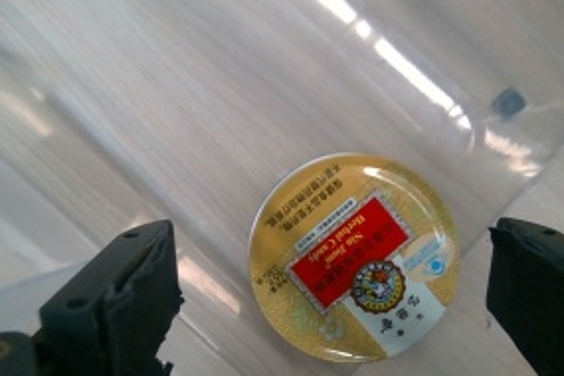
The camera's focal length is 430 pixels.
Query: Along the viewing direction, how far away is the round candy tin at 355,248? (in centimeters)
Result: 14.0 centimeters
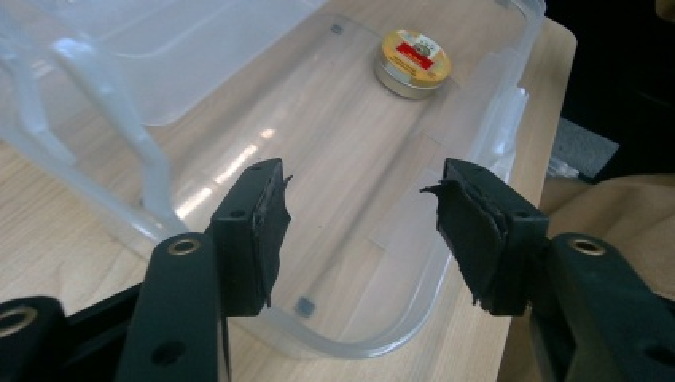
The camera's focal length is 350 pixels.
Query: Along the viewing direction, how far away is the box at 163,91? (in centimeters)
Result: 26.8 centimeters
